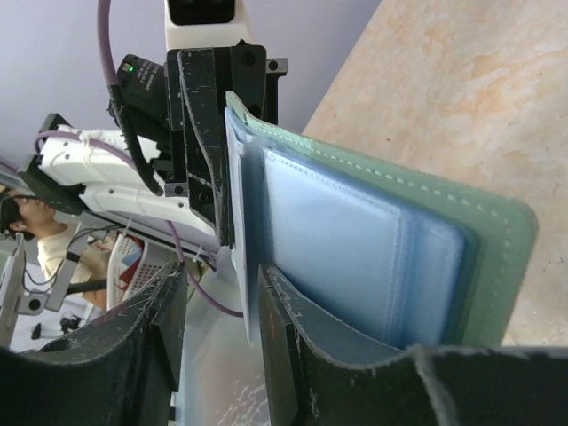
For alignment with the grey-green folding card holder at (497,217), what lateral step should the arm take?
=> For the grey-green folding card holder at (497,217): 6.2 centimetres to the right.
